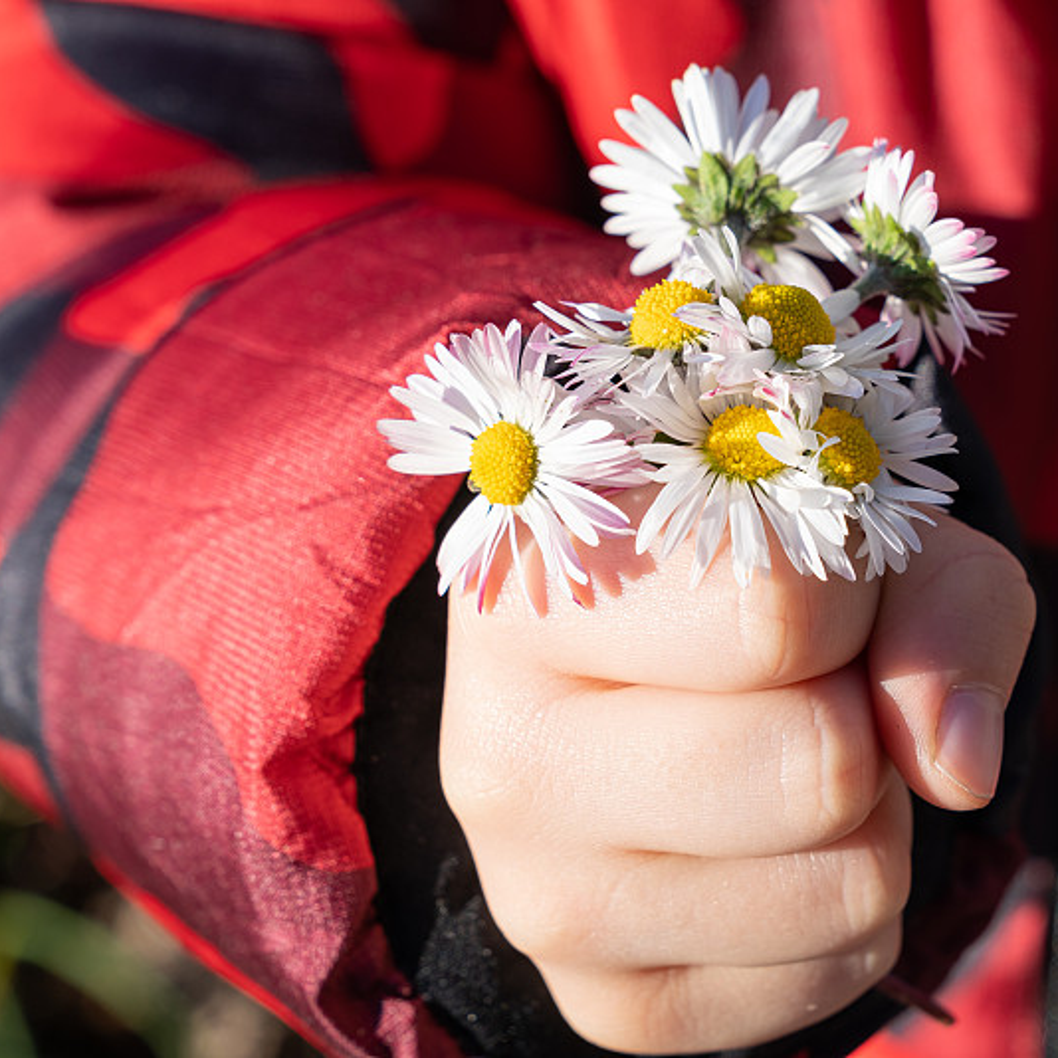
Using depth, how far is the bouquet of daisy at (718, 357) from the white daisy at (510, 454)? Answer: 2.3cm
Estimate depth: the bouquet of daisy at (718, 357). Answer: 14.5cm
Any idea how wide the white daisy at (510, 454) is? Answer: 2.6cm
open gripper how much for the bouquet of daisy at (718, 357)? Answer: 5.8cm
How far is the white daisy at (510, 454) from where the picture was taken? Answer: 15.3cm
